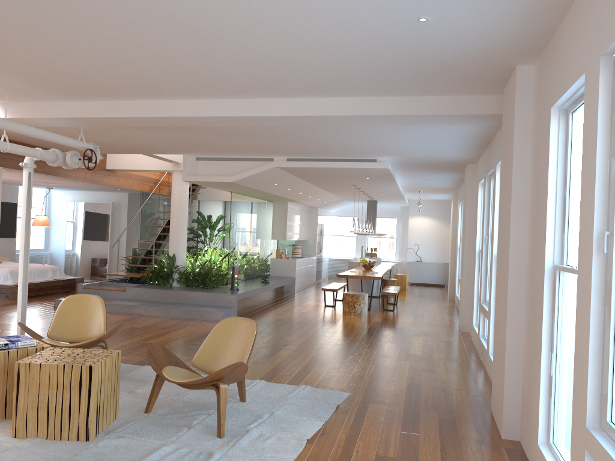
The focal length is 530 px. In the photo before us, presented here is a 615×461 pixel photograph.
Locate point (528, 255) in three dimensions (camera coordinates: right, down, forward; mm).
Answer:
(1620, 182, 3900)

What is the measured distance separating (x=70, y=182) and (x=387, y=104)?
838cm

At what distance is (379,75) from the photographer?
172 inches

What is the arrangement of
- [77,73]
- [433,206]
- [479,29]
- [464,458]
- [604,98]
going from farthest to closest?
[433,206], [77,73], [464,458], [479,29], [604,98]

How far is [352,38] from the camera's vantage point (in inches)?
141

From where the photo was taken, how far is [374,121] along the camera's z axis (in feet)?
17.5

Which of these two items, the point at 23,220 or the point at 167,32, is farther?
the point at 23,220

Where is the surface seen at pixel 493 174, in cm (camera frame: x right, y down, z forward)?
(235, -71, 672)

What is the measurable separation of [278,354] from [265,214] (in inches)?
271

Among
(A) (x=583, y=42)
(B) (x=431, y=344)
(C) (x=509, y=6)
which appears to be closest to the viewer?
(A) (x=583, y=42)

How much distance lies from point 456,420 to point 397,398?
665 mm

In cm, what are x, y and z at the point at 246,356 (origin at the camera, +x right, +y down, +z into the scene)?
(-48, 100, 421)

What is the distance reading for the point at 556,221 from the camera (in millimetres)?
3342

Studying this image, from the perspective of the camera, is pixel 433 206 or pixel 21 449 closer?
pixel 21 449

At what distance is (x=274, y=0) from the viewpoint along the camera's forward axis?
10.0 feet

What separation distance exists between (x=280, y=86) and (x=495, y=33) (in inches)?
80.3

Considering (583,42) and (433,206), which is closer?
(583,42)

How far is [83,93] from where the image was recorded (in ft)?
17.7

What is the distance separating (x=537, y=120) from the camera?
12.4ft

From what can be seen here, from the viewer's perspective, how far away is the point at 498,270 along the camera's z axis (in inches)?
180

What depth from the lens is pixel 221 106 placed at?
540cm

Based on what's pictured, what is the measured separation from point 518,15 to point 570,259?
1.48 meters

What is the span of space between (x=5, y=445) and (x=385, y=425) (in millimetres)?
2665
